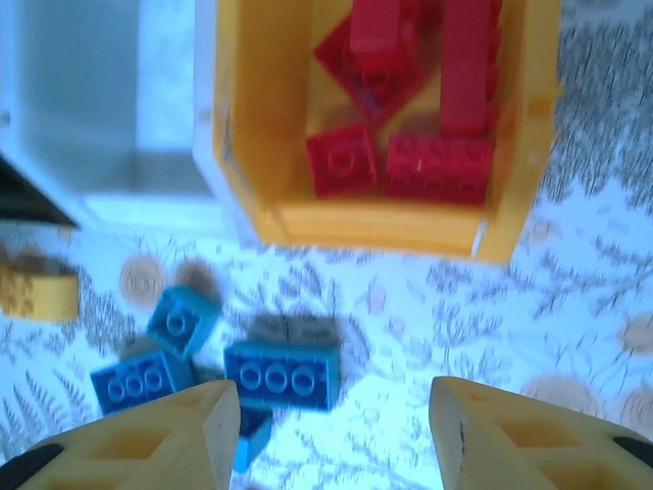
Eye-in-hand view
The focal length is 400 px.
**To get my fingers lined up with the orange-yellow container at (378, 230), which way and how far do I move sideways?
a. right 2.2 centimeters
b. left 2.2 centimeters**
a

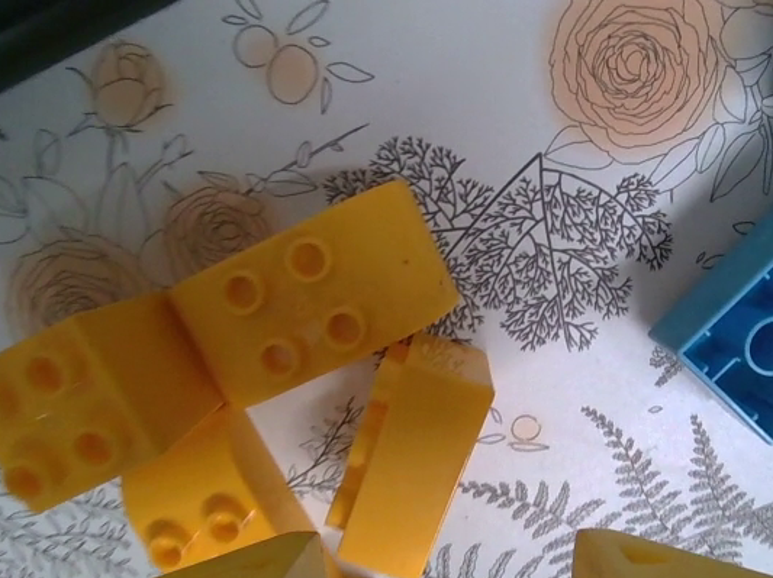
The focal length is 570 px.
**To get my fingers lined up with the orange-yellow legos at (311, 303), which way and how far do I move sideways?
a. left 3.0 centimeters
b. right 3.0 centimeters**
a

